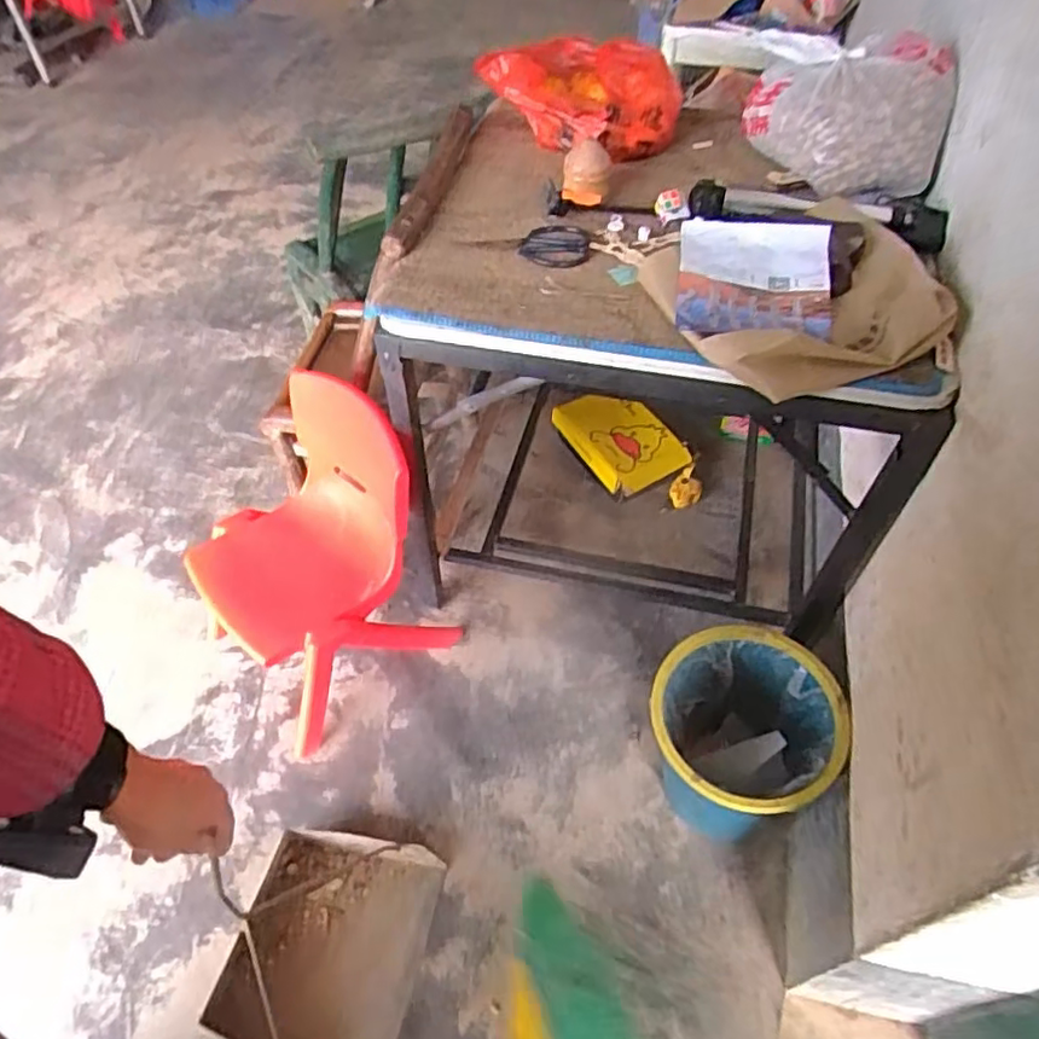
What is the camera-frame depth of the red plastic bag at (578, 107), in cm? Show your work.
Opposite edges: (474, 73), (680, 86)
Real size across the line of sight ≈ 32.1 cm
Size in pixels = sqrt((680 - 474)^2 + (86 - 73)^2) = 206 px
Focal length ≈ 730 px
Depth = focal length * real size / size in pixels = 730 * 32.1 / 206 = 113.8 cm
